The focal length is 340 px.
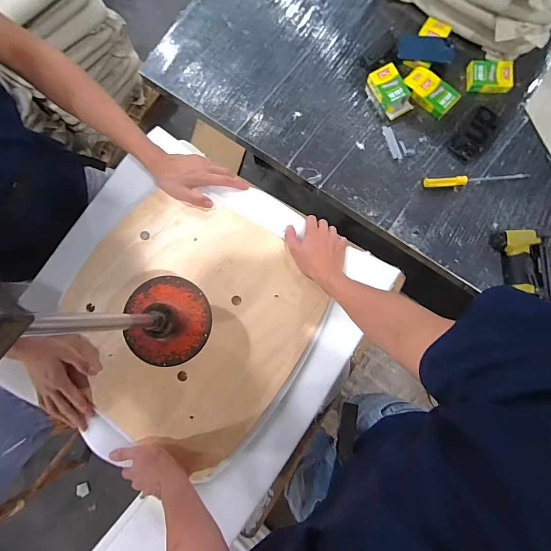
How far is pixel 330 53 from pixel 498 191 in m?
0.648

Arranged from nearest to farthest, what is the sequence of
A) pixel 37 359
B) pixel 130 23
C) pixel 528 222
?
pixel 37 359, pixel 528 222, pixel 130 23

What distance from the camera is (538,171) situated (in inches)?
39.04

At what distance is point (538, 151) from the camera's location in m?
0.996

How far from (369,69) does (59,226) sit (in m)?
0.964

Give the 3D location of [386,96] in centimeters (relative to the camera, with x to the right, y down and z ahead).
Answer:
(32.4, -52.2, 100.7)

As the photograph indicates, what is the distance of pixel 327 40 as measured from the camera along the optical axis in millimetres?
1062

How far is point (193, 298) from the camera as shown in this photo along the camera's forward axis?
1.857ft

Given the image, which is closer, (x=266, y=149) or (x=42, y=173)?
(x=42, y=173)

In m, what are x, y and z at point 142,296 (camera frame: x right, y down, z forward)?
(-0.220, 0.035, 0.572)

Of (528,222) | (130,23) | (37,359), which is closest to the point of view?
(37,359)

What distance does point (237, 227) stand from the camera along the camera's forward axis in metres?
0.679

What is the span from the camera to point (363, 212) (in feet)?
3.270

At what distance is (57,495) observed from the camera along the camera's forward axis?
5.502ft

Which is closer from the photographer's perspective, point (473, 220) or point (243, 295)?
point (243, 295)

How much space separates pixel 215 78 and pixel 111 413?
37.70 inches

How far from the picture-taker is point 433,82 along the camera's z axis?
39.41 inches

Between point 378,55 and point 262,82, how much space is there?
360mm

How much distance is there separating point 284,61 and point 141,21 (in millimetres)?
1420

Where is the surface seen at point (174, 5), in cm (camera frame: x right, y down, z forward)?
(-57.7, -154.1, 196.6)

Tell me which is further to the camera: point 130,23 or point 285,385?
point 130,23

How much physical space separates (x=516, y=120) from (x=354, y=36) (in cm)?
54.4

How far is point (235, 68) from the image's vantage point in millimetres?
1055
